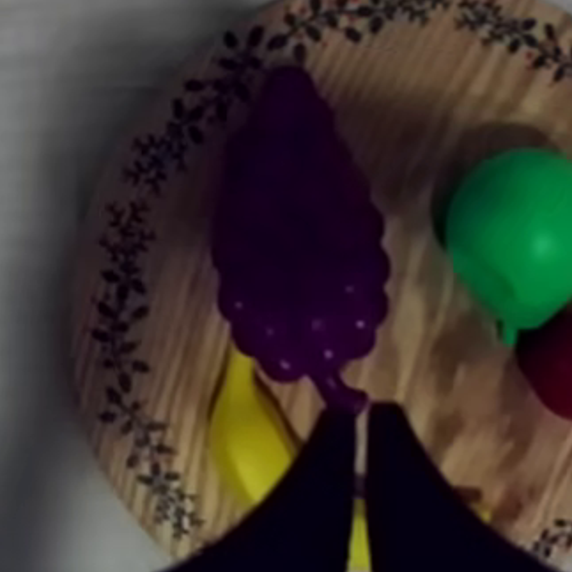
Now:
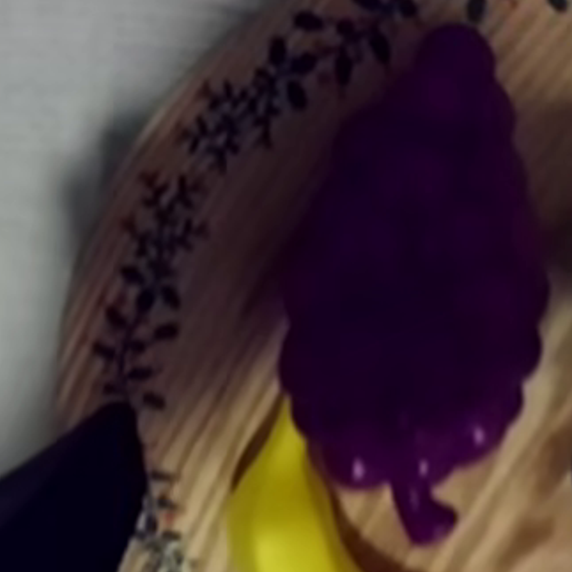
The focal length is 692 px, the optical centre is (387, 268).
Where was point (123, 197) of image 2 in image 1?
[97, 223]
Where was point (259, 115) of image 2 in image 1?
[175, 152]
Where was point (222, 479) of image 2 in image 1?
[200, 418]
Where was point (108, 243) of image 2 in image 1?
[92, 257]
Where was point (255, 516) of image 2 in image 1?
[227, 434]
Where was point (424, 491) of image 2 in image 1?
[336, 376]
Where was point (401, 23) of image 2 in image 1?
[253, 74]
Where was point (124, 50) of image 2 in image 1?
[79, 128]
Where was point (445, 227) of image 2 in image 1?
[299, 188]
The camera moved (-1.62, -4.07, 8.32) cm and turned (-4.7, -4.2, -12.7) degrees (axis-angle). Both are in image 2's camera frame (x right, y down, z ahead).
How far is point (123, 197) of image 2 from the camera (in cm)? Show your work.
Same point in image 1: (97, 223)
Lens distortion: too large to triangulate
Depth ≈ 16.7 cm
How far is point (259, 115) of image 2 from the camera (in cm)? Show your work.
Same point in image 1: (175, 152)
Lens distortion: too large to triangulate
Depth ≈ 16.8 cm
